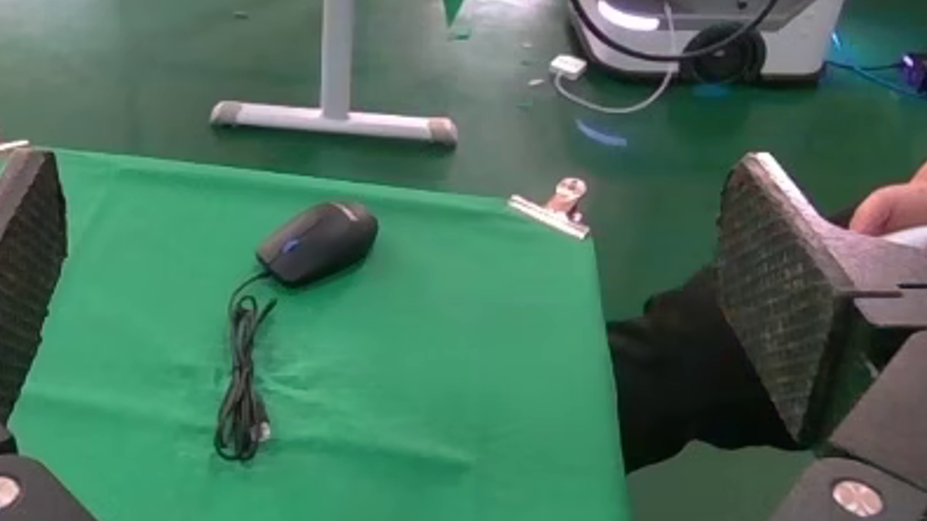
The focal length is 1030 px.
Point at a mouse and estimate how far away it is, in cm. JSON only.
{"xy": [315, 242], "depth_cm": 87.3}
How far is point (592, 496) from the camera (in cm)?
70.9
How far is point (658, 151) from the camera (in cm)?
203.3
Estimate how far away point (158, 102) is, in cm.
214.0
